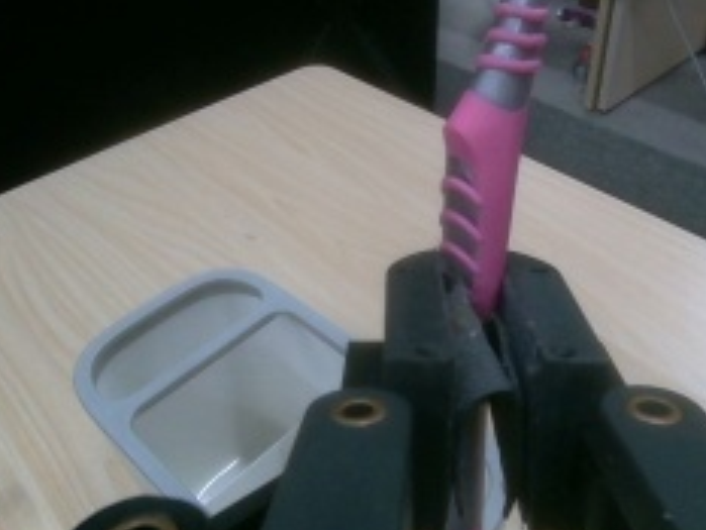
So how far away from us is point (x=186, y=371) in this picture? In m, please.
Point (x=186, y=371) sits about 0.23 metres away.
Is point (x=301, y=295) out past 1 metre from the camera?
nope
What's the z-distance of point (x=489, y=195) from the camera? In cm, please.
About 9 centimetres.
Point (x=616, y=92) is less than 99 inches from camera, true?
yep
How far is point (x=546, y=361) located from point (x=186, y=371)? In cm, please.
approx 18 centimetres
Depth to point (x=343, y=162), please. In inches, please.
It's roughly 21 inches from the lens.
